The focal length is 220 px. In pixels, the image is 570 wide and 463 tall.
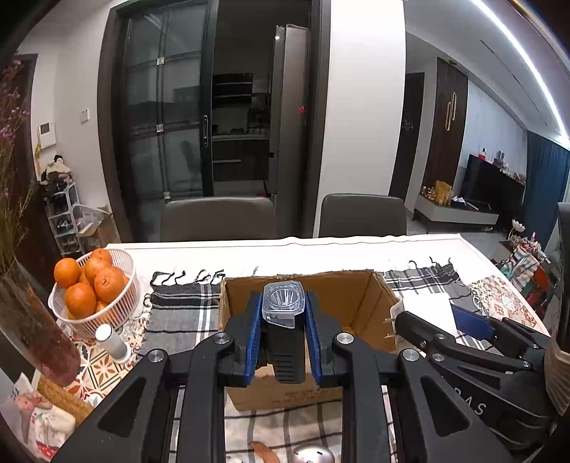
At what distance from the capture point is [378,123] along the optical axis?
1.247 meters

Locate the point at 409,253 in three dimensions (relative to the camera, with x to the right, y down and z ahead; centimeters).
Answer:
(41.7, 3.8, 63.6)

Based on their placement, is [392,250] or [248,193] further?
[248,193]

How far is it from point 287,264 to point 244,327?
1.595ft

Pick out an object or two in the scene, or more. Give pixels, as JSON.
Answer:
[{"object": "clear plastic cap", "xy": [284, 305]}]

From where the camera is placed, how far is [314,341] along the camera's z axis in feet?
0.254

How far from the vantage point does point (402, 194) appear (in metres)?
2.862

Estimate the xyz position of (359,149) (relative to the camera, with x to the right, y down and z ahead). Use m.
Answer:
(0.525, -0.640, 1.342)

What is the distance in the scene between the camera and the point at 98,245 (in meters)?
1.187

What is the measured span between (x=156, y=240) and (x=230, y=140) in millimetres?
1967

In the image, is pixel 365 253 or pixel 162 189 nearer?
pixel 365 253

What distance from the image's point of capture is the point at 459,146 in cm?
203.3

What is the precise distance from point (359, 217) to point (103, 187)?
1696 mm

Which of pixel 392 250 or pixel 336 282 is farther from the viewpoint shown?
pixel 392 250

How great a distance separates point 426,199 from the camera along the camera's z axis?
228.1 cm

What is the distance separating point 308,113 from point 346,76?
0.388 metres

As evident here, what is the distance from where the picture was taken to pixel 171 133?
1.208 m

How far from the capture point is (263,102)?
2917mm
